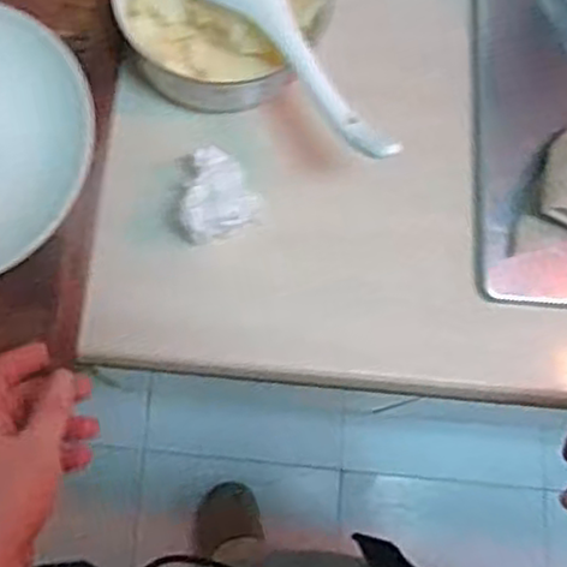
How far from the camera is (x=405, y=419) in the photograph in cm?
125.8

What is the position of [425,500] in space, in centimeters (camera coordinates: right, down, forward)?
(20.1, 30.9, 126.9)

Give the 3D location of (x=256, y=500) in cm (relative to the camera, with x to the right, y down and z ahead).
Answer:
(-4.5, 32.5, 130.0)

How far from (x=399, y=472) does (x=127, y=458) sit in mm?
401

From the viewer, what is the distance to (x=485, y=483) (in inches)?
48.50

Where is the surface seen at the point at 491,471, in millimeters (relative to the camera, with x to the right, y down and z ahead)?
(286, 257, 1225)

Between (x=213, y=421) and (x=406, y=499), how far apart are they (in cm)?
30.4

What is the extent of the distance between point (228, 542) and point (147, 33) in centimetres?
92.6

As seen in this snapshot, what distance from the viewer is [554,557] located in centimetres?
120.1

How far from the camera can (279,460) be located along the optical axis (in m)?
1.300

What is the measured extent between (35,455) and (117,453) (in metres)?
0.860

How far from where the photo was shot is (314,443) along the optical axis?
4.246 ft

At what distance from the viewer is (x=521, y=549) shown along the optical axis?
122.1 centimetres

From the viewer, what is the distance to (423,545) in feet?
4.187

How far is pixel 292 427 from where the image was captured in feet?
4.259

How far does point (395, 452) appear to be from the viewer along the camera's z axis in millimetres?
1267

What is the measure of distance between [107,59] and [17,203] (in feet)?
0.458
